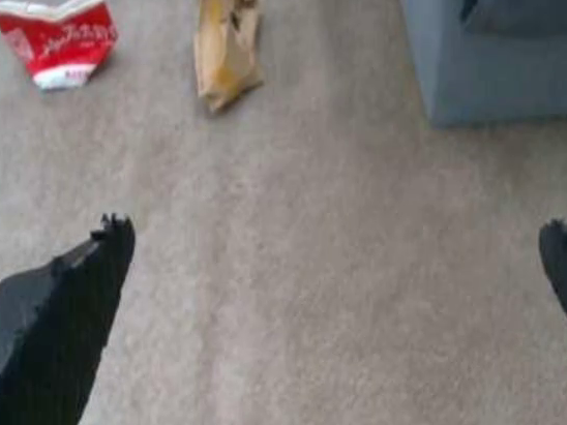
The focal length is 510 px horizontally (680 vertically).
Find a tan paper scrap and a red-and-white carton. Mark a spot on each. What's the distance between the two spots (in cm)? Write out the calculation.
Tan paper scrap: at (224, 35), depth ≈ 61.4 cm
Red-and-white carton: at (54, 38), depth ≈ 67.0 cm
Difference in the image plane ≈ 23.6 cm
Depth difference = 67.0 − 61.4 = 5.6 cm
Straight-line distance = √(difference in the image plane² + depth difference²) = √(23.6² + 5.6²) = 24.3 cm
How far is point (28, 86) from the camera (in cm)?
69.8
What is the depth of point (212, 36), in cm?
64.6
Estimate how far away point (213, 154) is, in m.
0.601
